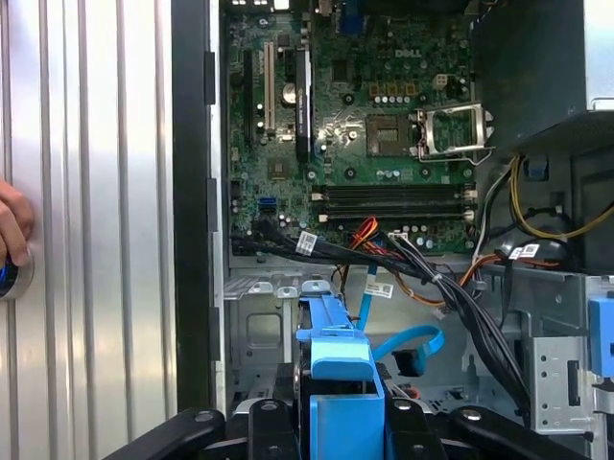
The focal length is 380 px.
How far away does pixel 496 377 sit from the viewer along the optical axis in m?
0.269

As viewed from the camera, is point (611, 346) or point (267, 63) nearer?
point (611, 346)

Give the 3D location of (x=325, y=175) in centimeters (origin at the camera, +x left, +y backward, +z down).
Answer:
(-2.1, -37.7, -5.8)

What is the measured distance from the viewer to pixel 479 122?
14.05 inches

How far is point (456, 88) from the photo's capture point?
0.380 meters

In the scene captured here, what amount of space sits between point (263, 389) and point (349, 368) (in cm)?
29.2

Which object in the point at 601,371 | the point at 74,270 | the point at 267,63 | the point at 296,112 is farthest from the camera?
the point at 74,270

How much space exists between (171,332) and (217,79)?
268mm

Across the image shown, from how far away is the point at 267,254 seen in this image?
377 millimetres

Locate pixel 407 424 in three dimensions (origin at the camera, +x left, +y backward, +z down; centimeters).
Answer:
(-2.7, -10.0, 5.0)

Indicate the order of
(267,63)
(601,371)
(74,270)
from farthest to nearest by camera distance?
(74,270)
(267,63)
(601,371)

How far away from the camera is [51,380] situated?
1.275 feet

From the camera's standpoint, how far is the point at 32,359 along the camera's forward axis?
1.275 ft

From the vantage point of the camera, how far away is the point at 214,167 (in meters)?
0.225

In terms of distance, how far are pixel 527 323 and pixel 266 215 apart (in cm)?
24.2

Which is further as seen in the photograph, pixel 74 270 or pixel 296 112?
pixel 74 270

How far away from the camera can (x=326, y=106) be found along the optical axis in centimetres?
37.9

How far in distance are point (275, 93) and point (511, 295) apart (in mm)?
283

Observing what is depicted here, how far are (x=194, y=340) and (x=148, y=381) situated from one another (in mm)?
218

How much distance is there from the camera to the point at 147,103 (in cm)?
39.6

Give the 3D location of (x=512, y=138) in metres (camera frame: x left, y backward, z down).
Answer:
(-0.178, -0.324, -0.082)

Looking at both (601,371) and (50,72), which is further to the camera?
(50,72)

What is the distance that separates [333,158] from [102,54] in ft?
0.875
